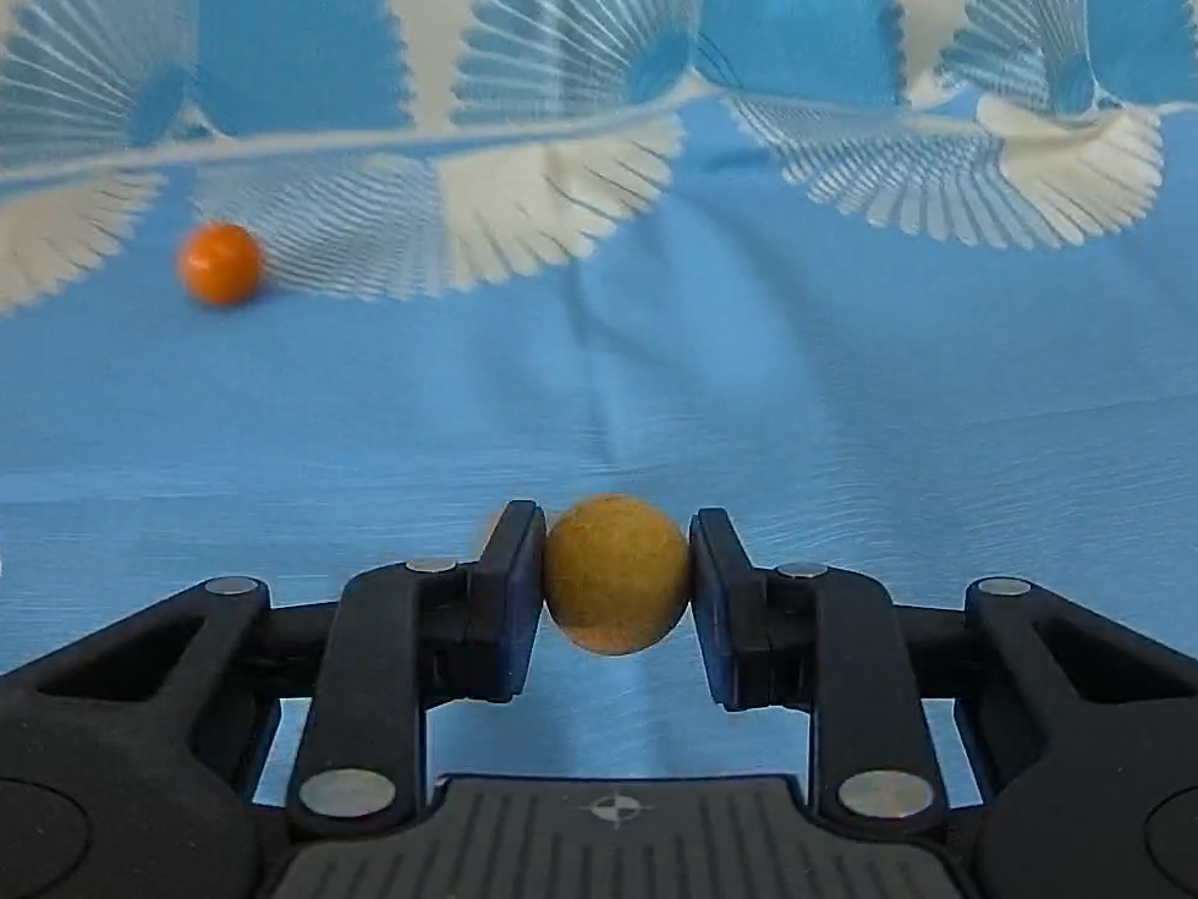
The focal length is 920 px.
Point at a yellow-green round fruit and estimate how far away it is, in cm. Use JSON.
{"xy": [613, 562], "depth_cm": 12.5}
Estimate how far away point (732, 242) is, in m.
0.41
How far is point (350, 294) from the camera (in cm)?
39.2
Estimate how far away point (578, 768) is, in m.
0.21
